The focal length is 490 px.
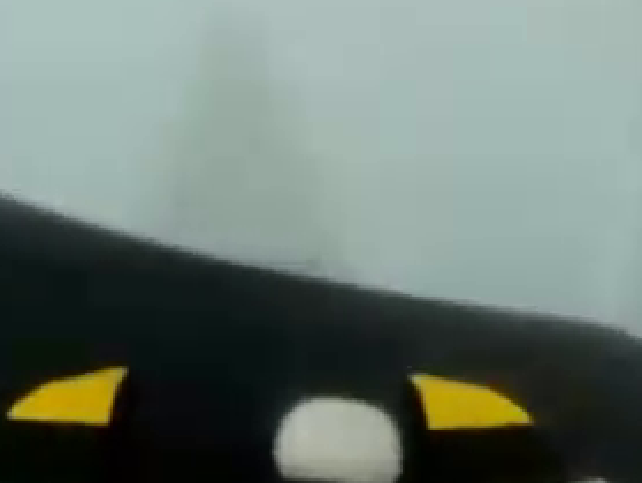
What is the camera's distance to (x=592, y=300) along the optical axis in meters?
0.565

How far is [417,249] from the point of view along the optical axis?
1.932 feet

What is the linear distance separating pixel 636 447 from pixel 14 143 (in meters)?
0.835

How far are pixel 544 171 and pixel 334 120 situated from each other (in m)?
0.268

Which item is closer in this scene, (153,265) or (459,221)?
(153,265)

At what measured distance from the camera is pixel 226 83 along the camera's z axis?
0.588m

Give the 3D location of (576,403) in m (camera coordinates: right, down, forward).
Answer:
(0.176, 0.118, 0.292)

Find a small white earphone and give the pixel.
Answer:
(339, 445)

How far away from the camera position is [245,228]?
615 millimetres

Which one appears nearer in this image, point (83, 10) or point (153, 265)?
point (153, 265)

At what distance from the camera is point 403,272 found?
1.955 feet

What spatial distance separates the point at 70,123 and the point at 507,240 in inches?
24.45

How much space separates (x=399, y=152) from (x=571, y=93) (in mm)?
235

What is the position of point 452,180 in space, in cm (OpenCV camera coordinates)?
(15.8, -6.9, 56.8)

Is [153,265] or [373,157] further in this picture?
[373,157]

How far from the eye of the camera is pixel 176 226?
0.628 m

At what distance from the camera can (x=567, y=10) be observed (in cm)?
50.7

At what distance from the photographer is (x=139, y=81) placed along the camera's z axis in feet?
1.979
